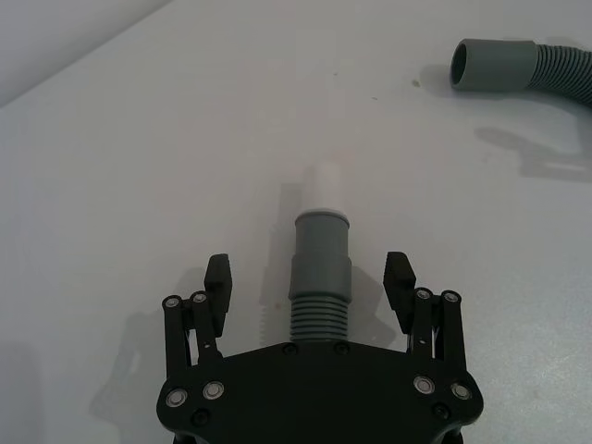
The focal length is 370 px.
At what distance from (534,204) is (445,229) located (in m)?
0.06

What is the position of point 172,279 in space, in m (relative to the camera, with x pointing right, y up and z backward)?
(-0.055, -0.025, -0.163)

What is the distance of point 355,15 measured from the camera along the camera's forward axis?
9.85 inches

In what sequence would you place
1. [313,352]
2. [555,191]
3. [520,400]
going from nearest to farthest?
[313,352]
[520,400]
[555,191]

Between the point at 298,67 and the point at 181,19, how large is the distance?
0.09 meters

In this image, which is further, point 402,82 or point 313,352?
point 402,82

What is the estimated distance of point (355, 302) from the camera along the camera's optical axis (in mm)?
161

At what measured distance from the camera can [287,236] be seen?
0.584 ft

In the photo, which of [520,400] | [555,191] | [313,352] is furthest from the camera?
[555,191]

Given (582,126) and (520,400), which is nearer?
(520,400)

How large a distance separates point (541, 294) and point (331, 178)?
11.1cm

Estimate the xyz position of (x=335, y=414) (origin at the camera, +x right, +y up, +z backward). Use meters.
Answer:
(0.009, -0.045, -0.085)

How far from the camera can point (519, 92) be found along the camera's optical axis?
0.770ft

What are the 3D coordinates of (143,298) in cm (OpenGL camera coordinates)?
(-6.6, -3.3, -15.8)

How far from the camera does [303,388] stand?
9.2 centimetres

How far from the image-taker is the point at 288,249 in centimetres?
17.5

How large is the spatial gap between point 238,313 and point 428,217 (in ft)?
0.34

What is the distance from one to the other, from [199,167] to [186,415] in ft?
0.42

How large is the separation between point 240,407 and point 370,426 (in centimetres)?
3.1

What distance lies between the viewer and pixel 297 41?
0.23 m

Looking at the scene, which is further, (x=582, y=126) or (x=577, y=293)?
(x=582, y=126)

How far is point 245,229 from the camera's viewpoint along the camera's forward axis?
0.18 metres

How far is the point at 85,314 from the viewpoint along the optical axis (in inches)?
5.99
